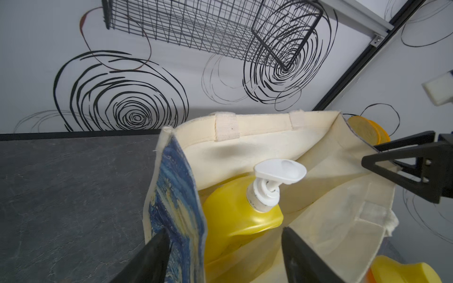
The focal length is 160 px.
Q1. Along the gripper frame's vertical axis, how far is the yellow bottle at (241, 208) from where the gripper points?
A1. 6.4 cm down

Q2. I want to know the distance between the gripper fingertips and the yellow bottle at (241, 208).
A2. 10.0 cm

